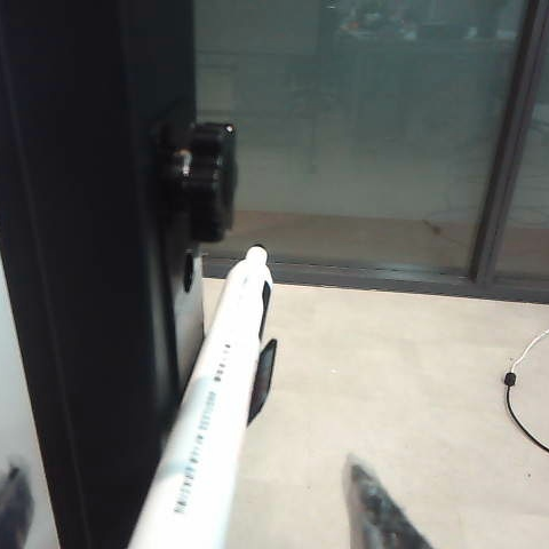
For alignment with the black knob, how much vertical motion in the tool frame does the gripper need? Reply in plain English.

Move 5 centimetres up.

